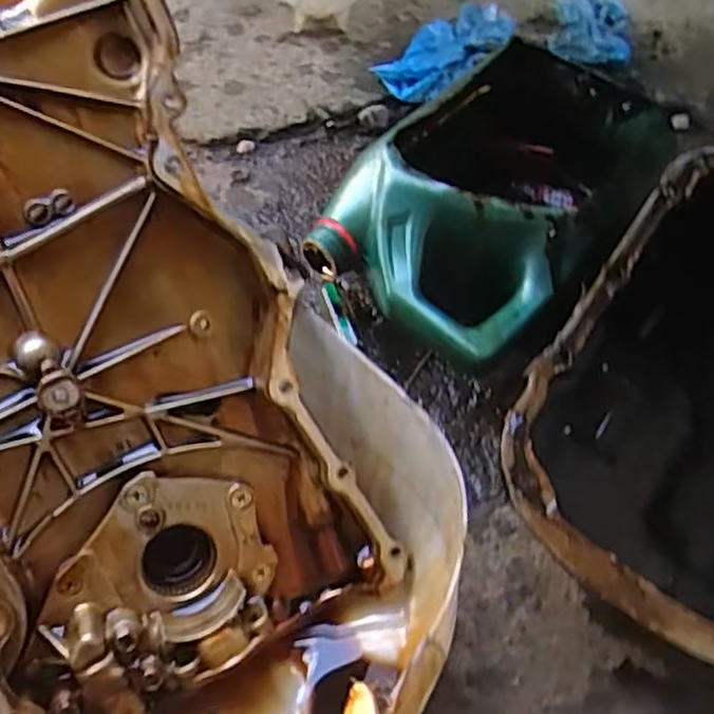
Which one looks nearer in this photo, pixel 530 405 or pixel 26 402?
pixel 26 402

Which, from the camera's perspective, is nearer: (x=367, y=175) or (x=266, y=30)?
(x=367, y=175)

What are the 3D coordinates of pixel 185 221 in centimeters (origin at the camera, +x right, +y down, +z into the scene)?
(-9.0, -7.1, 37.9)

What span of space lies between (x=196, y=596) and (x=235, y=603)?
0.03 m

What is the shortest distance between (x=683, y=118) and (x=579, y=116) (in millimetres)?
175

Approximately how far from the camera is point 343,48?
2.465 ft

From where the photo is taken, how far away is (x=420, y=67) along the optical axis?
72.8cm

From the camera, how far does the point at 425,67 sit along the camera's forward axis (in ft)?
2.39

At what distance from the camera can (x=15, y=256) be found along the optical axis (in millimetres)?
356

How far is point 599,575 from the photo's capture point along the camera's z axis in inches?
15.31

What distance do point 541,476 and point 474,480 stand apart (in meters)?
0.12

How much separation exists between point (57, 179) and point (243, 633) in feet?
0.84

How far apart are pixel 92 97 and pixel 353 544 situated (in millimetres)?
278

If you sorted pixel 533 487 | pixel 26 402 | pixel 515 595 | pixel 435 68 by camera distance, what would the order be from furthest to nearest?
1. pixel 435 68
2. pixel 515 595
3. pixel 533 487
4. pixel 26 402

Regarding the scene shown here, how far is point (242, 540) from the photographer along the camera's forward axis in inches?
16.01

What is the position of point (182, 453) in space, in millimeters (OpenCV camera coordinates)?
(-96, 53, 398)

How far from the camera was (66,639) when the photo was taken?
36.7cm

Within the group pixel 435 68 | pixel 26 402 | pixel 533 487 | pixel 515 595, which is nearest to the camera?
pixel 26 402

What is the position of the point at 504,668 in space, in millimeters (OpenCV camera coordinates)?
(94, 199, 463)

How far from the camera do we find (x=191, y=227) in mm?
381

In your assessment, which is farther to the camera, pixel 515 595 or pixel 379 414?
pixel 515 595

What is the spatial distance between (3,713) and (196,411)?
17.3cm

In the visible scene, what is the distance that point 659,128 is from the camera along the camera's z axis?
21.30 inches
